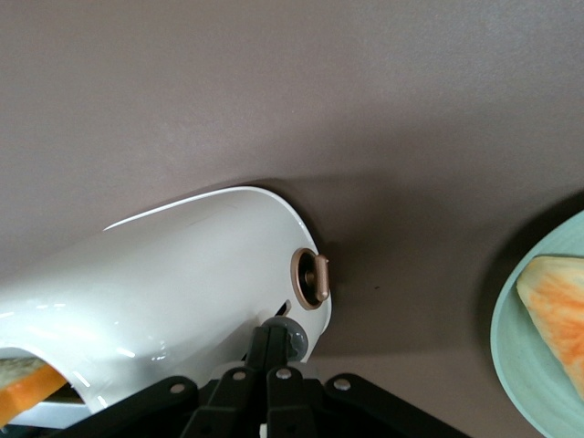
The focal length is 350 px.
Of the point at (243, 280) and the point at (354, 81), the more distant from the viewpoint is the point at (354, 81).
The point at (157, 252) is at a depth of 0.165 meters.
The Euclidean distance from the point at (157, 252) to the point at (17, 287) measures 0.063 meters.
